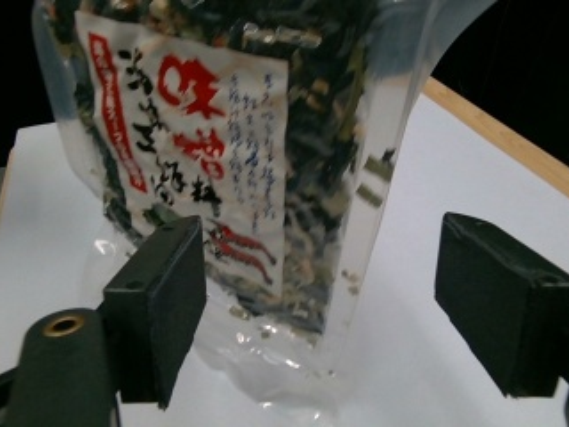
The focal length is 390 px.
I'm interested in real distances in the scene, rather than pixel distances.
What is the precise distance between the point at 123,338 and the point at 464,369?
24.0 cm

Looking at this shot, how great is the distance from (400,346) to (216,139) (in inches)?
7.34

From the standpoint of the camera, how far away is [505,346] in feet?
0.236

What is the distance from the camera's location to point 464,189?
37.3 centimetres

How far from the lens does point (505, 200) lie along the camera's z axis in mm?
361

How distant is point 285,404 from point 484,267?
186 millimetres

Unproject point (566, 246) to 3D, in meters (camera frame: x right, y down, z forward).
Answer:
(0.237, 0.028, 0.320)

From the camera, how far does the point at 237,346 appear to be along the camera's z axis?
255 millimetres

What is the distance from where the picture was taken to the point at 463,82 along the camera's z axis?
4.611 feet

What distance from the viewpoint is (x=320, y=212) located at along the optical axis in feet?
0.502

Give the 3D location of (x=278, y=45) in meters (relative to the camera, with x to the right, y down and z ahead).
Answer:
(-0.002, -0.052, 0.120)

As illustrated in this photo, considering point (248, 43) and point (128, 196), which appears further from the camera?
point (128, 196)

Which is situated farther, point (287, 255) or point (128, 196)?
point (128, 196)

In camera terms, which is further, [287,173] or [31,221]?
[31,221]

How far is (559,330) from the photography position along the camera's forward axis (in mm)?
67

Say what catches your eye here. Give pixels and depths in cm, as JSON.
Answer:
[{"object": "bag", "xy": [242, 134], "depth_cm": 14.6}]

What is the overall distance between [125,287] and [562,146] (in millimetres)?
1722

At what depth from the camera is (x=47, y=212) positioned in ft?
1.142
